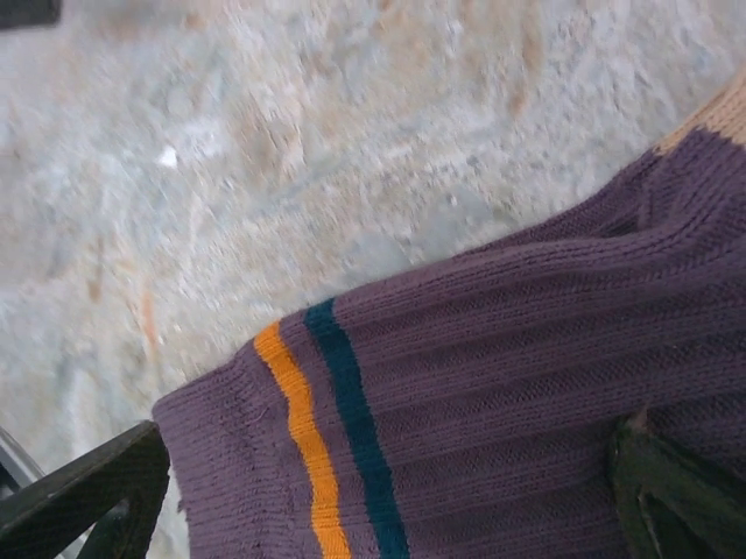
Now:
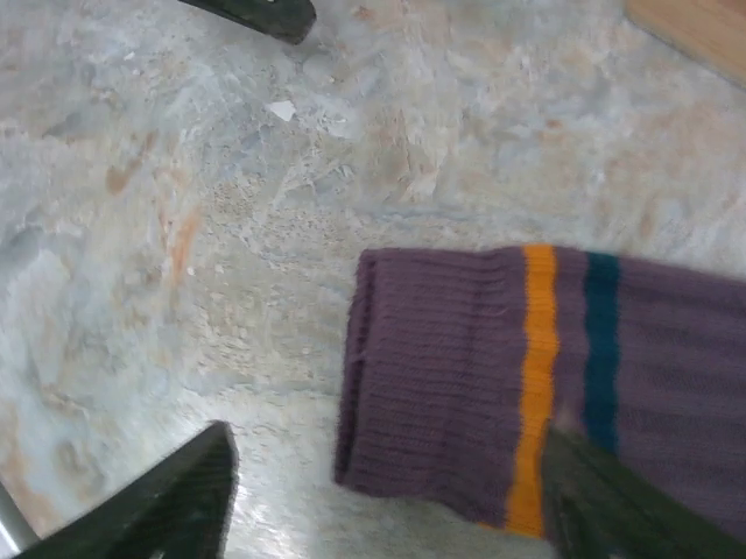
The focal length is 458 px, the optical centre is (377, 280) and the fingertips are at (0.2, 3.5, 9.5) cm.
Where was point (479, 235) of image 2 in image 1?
[358, 175]
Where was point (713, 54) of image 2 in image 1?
out of view
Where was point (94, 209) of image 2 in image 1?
[91, 321]
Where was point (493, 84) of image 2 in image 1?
[316, 4]
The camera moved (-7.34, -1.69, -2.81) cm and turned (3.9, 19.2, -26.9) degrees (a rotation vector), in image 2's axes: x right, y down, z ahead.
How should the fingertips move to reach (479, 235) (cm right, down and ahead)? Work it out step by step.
Same point in image 1: (358, 175)
Lens distortion: small
Without the rotation = (358, 175) rotated by (-3.9, -19.2, 26.9) degrees = (250, 168)
Shift in x = 250 − 479 = -229 px
Pixels from centre = 250 − 377 = -127 px
Depth = (focal length × move right − pixels from centre × move ahead) ÷ shift = (458 × (-7.34) − (-127) × (-2.81)) ÷ (-229) = (-3361.72 − 356.87) ÷ (-229) = -3718.59 ÷ (-229) = 16.2 cm
Right of the camera = (x − centre x) × depth ÷ focal length = (479 − 377) × 16.2 ÷ 458 = 3.6 cm
Down from the camera = (y − centre y) × depth ÷ focal length = (235 − 280) × 16.2 ÷ 458 = -1.6 cm
Offset = (right, down, depth) − fingertips = (3.6, -1.6, 16.2) − (0.2, 3.5, 9.5) = (3.4, -5.1, 6.7) cm
Would closing now pinch that exact spot? no
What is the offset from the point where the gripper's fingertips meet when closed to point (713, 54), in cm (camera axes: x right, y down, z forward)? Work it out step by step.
Same point in image 1: out of view, so can't triangulate
Estimated depth ≈ 16.6 cm
Right of the camera ≈ 12.4 cm
Down from the camera ≈ -8.3 cm
Offset = (right, down, depth) − fingertips = (12.4, -8.3, 16.6) − (0.2, 3.5, 9.5) = (12.2, -11.8, 7.1) cm
Would closing now pinch that exact spot? no
